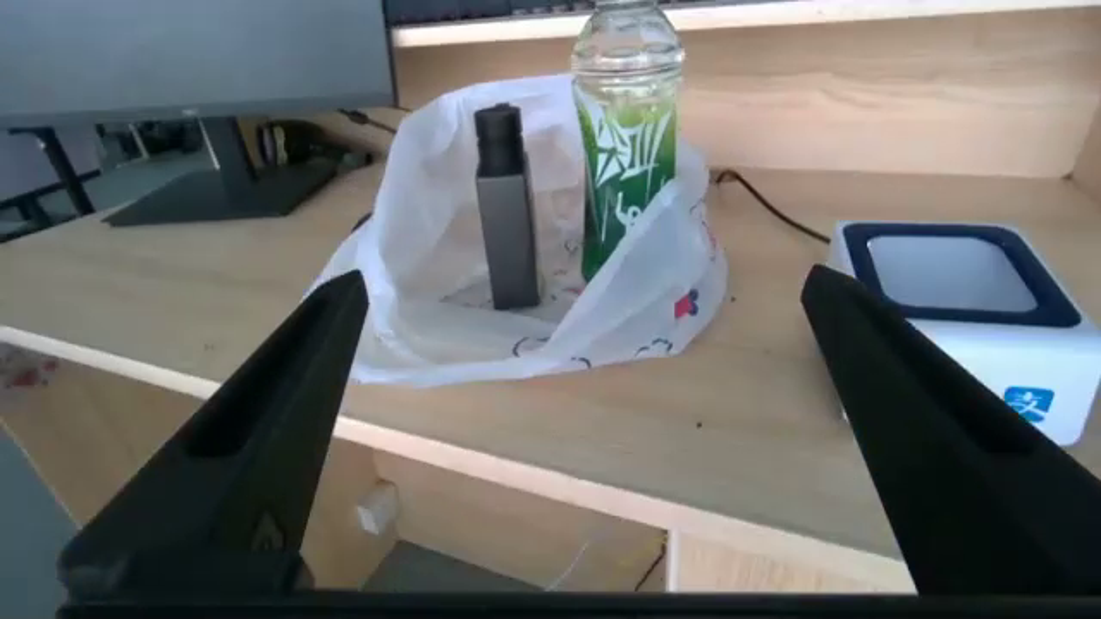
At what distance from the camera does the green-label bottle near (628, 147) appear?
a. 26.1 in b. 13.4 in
b
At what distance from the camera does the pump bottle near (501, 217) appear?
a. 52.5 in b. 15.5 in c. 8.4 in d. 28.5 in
b
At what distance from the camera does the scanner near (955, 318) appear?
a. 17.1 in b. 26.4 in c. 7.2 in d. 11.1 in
d
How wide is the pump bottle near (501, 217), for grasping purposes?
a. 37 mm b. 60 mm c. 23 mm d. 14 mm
a
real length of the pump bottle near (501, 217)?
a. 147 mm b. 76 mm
a
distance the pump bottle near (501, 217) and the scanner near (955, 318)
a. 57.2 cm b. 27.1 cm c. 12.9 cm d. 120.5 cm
b
